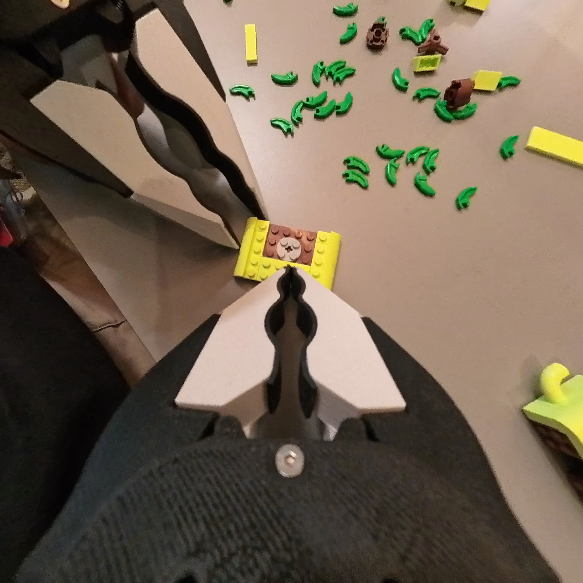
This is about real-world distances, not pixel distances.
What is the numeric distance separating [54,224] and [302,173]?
0.200 meters

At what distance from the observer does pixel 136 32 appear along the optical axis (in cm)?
10.3

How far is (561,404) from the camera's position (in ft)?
0.436

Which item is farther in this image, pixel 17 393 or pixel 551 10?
pixel 551 10

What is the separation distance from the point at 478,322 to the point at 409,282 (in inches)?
1.92

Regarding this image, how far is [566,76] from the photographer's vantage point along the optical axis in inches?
7.09

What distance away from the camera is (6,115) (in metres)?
0.085

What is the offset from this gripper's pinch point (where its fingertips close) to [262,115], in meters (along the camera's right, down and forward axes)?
(-0.022, -0.116, 0.028)

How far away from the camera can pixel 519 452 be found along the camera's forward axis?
0.468 feet

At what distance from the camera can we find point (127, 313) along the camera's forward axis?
160 millimetres

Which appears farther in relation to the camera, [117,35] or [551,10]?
[551,10]

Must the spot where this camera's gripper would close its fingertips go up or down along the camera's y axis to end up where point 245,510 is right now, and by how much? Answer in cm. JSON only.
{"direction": "down", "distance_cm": 5.3}

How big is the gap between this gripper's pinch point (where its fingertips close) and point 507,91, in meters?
0.208

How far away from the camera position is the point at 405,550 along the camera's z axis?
0.039 m

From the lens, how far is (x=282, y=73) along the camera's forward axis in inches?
7.31

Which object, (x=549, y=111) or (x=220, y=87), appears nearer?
(x=220, y=87)

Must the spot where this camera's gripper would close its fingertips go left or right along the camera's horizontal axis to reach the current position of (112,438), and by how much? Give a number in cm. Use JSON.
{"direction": "left", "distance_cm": 4.2}

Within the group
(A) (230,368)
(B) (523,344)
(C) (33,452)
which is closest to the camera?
(A) (230,368)

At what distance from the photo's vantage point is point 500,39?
7.33 inches

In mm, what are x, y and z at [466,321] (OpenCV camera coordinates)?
(111, 19, 155)

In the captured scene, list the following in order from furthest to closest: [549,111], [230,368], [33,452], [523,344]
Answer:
[549,111] → [523,344] → [33,452] → [230,368]

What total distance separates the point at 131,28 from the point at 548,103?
26.6 cm

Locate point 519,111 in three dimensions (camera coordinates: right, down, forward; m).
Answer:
(0.165, -0.130, 0.177)

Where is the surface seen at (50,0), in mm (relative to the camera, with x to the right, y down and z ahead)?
(-83, -101, 85)

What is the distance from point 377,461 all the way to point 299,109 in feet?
0.694

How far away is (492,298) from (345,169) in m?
0.129

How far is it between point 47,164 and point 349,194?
0.707 feet
